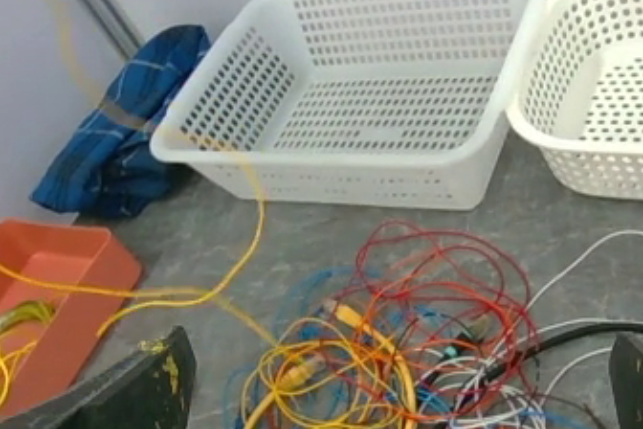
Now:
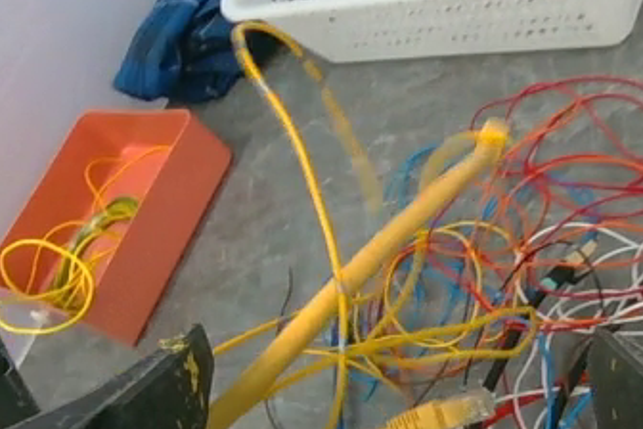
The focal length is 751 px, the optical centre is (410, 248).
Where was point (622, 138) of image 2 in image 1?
[472, 282]
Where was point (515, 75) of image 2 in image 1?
[391, 225]
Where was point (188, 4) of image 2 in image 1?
[113, 136]
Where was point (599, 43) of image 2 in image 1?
[457, 207]
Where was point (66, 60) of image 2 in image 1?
out of view
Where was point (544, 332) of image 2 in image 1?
out of view
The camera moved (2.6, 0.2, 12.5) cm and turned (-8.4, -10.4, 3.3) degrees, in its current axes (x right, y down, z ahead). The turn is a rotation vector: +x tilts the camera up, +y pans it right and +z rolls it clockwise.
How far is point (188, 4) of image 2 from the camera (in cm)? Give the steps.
Same point in image 1: (113, 136)
Lens distortion: small
With the camera's turn undone = (113, 136) rotated by (8.4, 10.4, -3.3) degrees = (246, 43)
Shift in x = 246 - 188 = 58 px
Pixels from centre = 246 - 410 = -164 px
Depth = (focal length × move right - pixels from centre × move ahead) / shift = (751 × 2.6 - (-164) × 12.5) / 58 = (1952.6 - (-2050)) / 58 = 4002.6 / 58 = 69.0 cm
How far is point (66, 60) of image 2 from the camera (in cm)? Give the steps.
Same point in image 1: out of view, so can't triangulate
Depth by eye ≈ 77.6 cm
